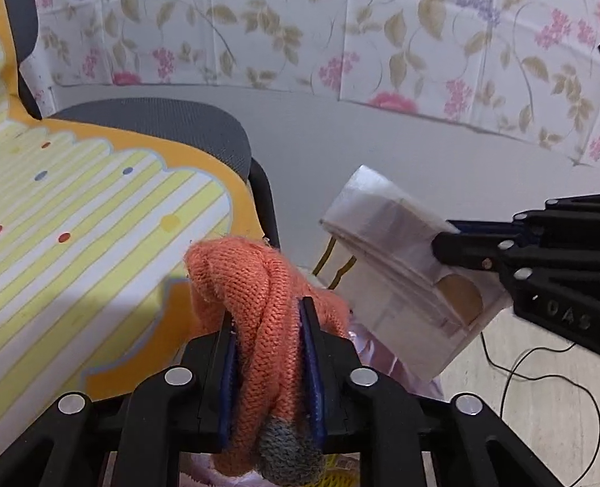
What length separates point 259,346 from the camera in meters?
0.094

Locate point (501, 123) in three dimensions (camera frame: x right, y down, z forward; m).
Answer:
(0.328, -0.185, 0.471)

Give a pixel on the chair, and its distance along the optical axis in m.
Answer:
[160, 126], 0.298 m

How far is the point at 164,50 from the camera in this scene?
51.6 cm

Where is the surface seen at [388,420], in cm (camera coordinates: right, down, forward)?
(2.0, 3.8, 6.6)

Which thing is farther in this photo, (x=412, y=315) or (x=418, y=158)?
(x=418, y=158)

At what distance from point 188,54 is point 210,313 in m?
0.552

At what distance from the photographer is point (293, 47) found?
47.6 centimetres

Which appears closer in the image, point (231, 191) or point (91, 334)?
point (91, 334)

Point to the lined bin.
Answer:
[368,350]

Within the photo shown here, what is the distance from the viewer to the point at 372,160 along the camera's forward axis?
582 millimetres

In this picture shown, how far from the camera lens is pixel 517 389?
0.610 metres

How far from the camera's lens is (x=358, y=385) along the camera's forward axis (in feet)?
0.251

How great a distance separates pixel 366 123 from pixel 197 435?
54.4cm

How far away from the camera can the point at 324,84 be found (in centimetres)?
50.8

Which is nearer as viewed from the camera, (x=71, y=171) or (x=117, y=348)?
(x=117, y=348)

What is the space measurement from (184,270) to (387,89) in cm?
42.9

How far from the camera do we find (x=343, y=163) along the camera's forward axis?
23.58 inches
